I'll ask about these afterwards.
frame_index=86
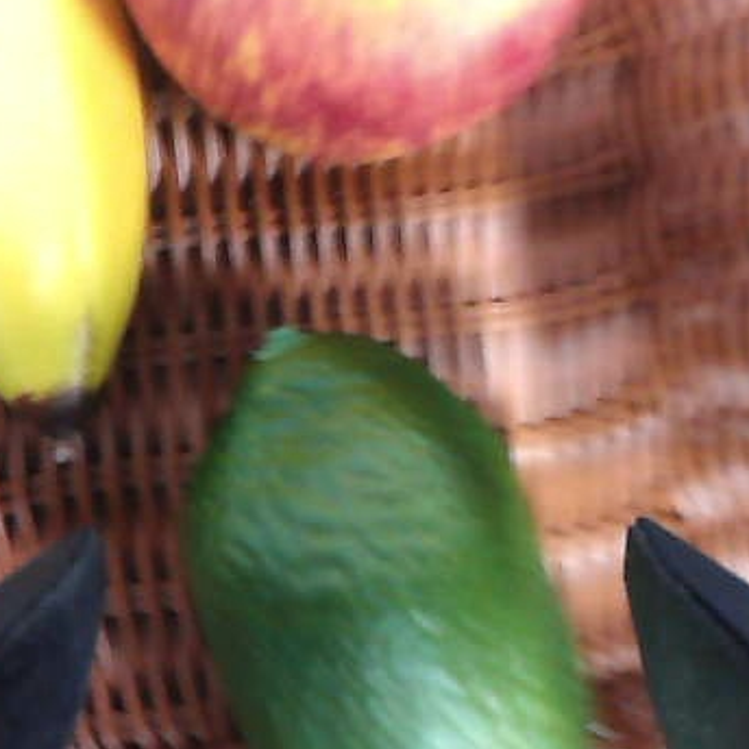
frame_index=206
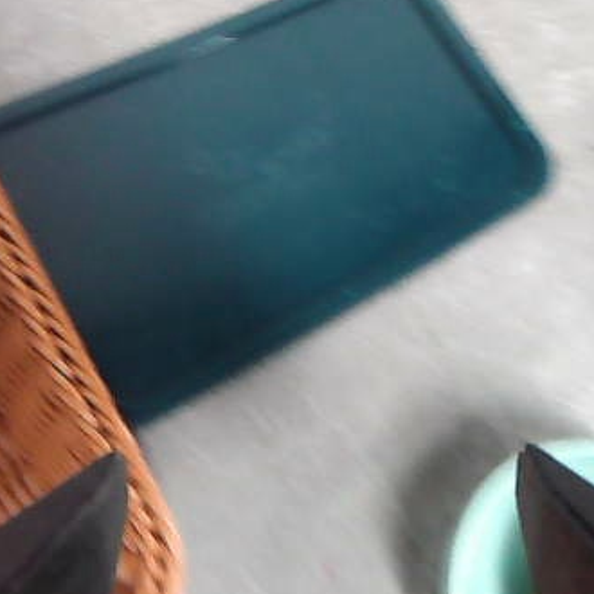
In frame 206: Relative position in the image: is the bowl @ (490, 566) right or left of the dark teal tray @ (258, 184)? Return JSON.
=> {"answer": "right"}
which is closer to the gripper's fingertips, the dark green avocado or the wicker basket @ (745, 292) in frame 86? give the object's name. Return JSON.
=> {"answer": "dark green avocado"}
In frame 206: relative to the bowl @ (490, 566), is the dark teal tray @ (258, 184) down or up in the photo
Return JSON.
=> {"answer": "up"}
